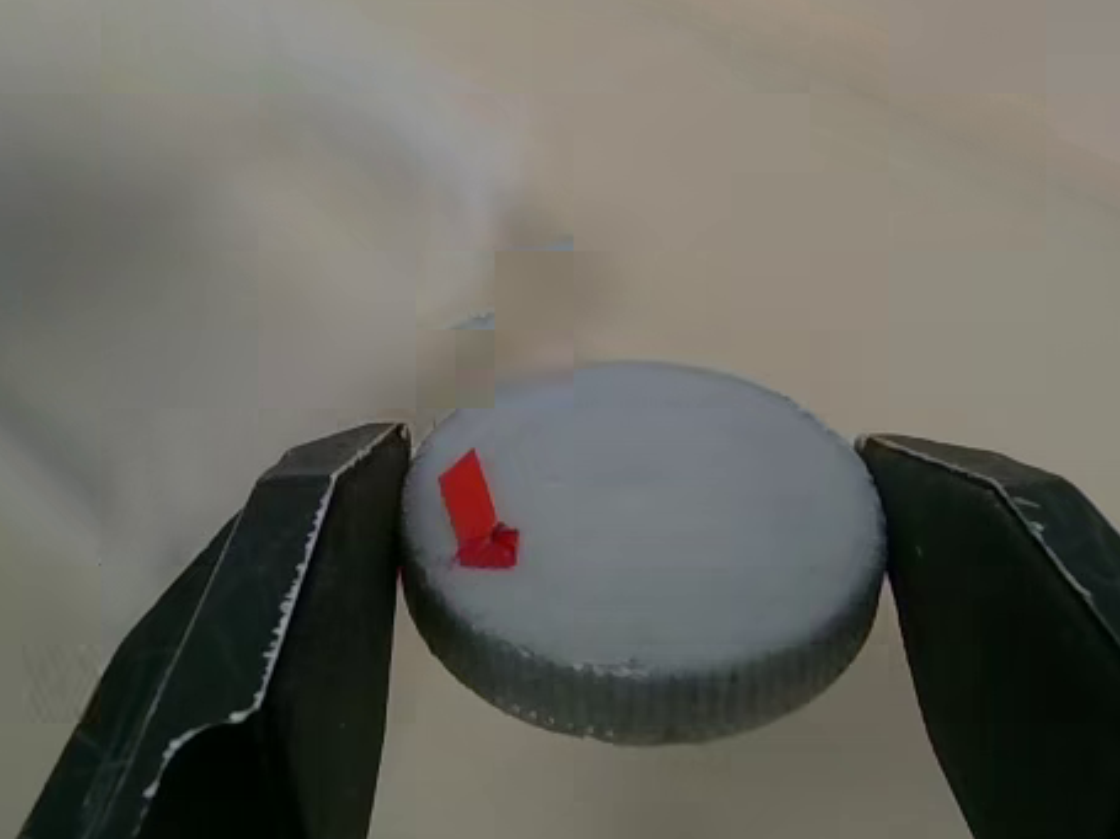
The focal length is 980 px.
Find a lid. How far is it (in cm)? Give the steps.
Pixel: (641, 540)
Edge pixels: (404, 553), (884, 553)
Size in pixels = 884 - 404 = 480 px
Actual size ≈ 4.3 cm
Depth = focal length * actual size / size in pixels = 980 * 4.3 / 480 = 8.8 cm
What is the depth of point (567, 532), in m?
0.09
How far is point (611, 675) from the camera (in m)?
0.07
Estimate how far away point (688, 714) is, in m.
0.07
